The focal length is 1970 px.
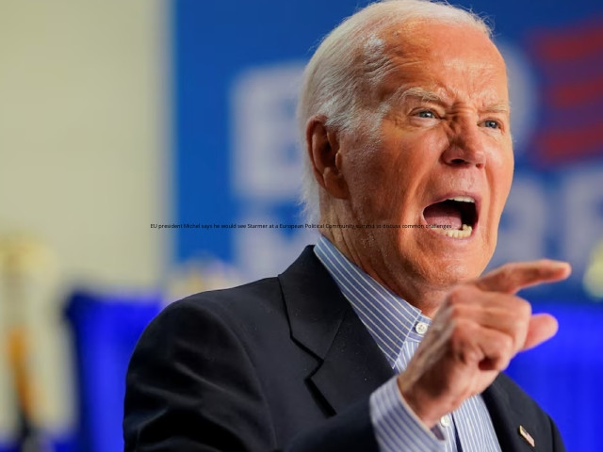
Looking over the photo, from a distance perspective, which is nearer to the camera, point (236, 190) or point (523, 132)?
point (523, 132)

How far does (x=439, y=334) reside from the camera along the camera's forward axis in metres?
2.84

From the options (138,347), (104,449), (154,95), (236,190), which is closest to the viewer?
(138,347)

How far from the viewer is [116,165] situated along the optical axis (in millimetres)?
14500

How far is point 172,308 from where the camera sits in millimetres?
3504

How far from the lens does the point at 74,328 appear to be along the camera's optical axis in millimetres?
8977

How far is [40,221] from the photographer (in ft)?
46.6

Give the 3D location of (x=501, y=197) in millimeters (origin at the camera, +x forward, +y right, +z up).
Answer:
(4289, 436, 63)

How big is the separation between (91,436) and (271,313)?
5.16m

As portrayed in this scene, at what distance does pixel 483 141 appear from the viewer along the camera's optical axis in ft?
13.7

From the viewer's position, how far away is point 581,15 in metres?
10.1

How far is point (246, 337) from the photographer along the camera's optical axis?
138 inches

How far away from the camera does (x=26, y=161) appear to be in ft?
47.1

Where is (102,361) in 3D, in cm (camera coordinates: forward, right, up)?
(876, -89, -60)

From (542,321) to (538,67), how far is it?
289 inches

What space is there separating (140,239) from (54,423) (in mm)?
1497

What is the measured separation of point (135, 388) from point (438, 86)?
1105 mm

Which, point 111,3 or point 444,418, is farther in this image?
point 111,3

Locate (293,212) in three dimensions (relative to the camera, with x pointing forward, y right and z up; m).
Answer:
(11.48, -0.05, 0.08)

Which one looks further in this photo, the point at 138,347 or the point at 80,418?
the point at 80,418

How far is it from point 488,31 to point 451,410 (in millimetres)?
1924

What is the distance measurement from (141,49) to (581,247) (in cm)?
556

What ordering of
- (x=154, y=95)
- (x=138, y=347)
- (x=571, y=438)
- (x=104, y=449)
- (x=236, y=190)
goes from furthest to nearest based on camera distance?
(x=154, y=95), (x=236, y=190), (x=104, y=449), (x=571, y=438), (x=138, y=347)
